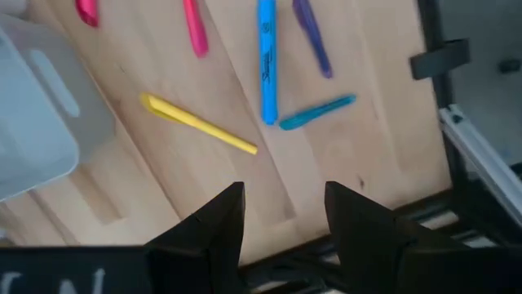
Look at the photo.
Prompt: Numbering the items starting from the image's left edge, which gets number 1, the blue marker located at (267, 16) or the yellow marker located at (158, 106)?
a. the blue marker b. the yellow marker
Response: b

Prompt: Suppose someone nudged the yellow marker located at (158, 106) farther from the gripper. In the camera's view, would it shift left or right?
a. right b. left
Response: b

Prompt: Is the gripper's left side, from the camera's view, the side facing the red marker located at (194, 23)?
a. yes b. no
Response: a

